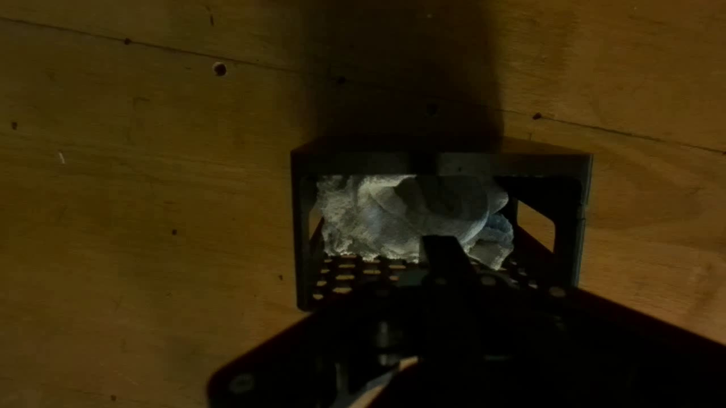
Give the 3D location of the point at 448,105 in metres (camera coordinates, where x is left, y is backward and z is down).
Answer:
(-0.062, -0.306, -0.075)

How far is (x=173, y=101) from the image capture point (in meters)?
0.31

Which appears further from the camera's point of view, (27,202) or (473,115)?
(27,202)

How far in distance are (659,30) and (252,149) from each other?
0.989 ft

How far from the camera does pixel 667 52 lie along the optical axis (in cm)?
29.1

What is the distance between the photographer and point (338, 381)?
0.340ft

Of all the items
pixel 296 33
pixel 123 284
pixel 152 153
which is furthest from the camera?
pixel 123 284

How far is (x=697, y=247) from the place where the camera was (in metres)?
0.32

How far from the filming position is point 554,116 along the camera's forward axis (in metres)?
0.30

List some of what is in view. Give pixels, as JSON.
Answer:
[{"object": "pale grey cloth", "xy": [368, 218]}]

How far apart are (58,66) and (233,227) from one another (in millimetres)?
173

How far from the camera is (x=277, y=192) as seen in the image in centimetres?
32.7

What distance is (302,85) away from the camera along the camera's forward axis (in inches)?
12.06

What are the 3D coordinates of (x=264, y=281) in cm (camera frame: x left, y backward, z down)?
(8.3, -34.5, 6.2)

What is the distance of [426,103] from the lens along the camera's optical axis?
306 mm

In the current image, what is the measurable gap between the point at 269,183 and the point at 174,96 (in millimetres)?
94

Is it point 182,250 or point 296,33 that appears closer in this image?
point 296,33

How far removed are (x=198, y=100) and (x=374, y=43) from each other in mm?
137
